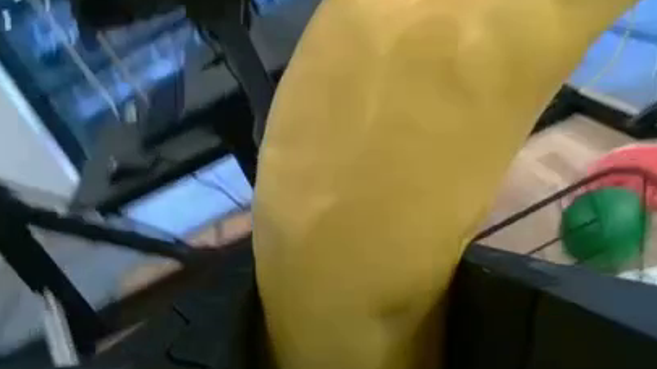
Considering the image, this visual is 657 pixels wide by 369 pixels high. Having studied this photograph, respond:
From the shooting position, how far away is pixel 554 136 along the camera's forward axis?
0.702 m

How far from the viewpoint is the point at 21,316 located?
2.899 m

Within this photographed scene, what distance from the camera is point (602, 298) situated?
0.196ft

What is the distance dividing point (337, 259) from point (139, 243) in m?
0.659

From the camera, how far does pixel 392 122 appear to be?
7.3cm

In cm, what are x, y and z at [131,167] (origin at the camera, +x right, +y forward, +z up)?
(-40.5, 104.4, 3.5)

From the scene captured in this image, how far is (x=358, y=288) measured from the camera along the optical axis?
3.10 inches

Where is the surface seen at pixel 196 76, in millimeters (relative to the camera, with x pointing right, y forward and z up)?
(-306, 1184, 250)

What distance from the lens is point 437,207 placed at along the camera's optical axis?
7.7cm

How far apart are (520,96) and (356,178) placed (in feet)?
0.085

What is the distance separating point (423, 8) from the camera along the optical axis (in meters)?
0.070

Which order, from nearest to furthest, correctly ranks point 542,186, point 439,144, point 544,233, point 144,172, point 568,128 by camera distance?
point 439,144 < point 544,233 < point 542,186 < point 568,128 < point 144,172

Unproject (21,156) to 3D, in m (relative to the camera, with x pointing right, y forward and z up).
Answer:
(-2.132, 3.452, 0.196)

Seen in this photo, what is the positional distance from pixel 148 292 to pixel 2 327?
2.764m

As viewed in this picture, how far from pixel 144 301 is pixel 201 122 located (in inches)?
19.76

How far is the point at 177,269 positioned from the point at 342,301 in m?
0.737

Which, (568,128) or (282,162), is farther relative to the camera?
(568,128)

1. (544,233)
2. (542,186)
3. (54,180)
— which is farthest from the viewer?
(54,180)

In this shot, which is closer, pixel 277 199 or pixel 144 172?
pixel 277 199

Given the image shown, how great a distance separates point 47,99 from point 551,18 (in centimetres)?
412.5

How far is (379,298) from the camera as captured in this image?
0.261 ft

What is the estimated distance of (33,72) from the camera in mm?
3495

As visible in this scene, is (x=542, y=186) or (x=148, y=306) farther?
(x=148, y=306)
